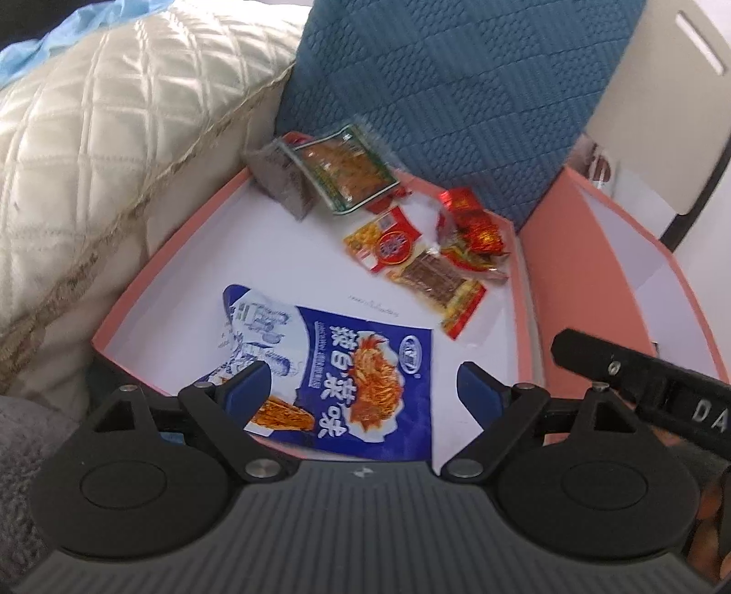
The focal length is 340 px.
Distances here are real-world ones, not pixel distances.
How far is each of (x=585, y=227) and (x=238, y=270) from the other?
0.34 metres

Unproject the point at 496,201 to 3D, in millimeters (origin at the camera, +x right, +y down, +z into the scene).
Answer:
(164, -112, 411)

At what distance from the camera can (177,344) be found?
220 mm

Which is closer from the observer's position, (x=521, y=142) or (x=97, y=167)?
(x=97, y=167)

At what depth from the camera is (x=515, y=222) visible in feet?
1.39

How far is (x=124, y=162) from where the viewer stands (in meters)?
0.16

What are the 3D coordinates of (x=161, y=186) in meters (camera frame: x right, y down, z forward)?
(-0.136, -0.068, 0.191)

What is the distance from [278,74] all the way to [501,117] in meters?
0.25

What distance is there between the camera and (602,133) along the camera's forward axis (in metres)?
0.36

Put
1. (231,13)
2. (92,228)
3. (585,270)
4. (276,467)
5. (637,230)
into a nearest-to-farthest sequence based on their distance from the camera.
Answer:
1. (276,467)
2. (92,228)
3. (585,270)
4. (231,13)
5. (637,230)

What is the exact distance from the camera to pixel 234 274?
269 millimetres

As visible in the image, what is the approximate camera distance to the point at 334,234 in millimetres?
332

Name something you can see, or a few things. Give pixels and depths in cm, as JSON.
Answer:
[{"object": "shallow pink tray", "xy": [151, 279], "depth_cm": 22.4}, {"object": "blue noodle packet", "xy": [352, 379], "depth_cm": 24.7}]

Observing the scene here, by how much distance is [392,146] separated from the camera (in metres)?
0.39

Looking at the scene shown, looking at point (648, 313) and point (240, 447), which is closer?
point (240, 447)

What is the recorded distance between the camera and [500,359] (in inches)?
12.08

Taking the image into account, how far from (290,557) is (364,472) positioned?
0.97 inches

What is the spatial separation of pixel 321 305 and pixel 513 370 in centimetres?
18.6
